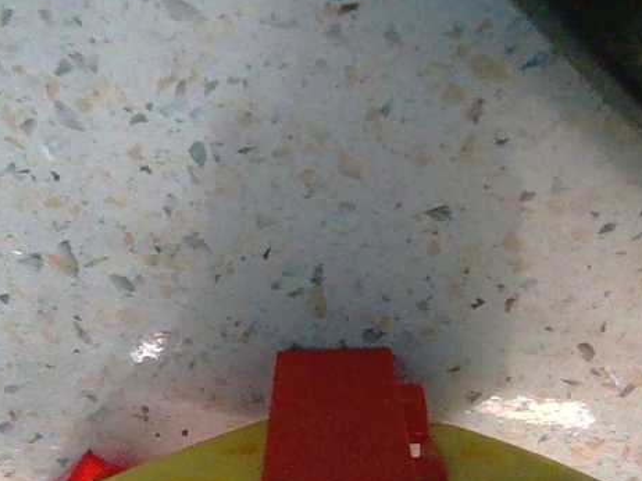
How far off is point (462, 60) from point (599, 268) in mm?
39

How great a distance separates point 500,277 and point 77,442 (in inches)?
3.30

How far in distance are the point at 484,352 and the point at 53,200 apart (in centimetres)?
7.2

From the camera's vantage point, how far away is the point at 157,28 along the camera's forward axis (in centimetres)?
7.2

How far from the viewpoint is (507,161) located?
0.076m

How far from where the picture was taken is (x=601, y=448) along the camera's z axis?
3.76 inches

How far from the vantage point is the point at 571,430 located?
0.094 m

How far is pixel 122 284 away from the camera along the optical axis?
0.089 meters

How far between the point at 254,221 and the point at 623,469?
8.2cm

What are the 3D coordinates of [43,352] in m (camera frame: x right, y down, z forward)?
(-0.048, 0.020, 0.096)

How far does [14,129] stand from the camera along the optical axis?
0.079m

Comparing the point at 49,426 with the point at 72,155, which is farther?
the point at 49,426

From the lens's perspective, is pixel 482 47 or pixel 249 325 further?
pixel 249 325

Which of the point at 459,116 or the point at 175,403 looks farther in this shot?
the point at 175,403

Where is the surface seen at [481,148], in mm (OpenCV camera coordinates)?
(23, -13, 75)

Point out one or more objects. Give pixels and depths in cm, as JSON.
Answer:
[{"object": "speckled tabletop", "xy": [250, 129], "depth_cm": 7.7}, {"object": "red brick", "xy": [346, 470], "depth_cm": 6.7}]

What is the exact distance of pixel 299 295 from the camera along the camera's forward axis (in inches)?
3.43

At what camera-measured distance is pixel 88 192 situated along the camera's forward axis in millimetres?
83
